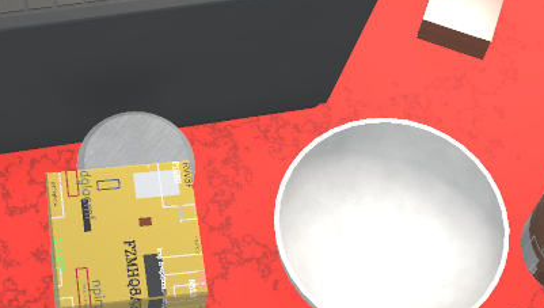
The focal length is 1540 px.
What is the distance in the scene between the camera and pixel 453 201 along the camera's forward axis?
0.999 metres

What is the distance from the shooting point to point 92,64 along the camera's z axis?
0.876 meters

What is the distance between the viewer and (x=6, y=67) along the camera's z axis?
0.854m

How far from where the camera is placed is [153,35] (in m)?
0.852

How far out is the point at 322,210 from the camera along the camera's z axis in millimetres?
997

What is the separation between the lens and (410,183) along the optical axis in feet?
3.309
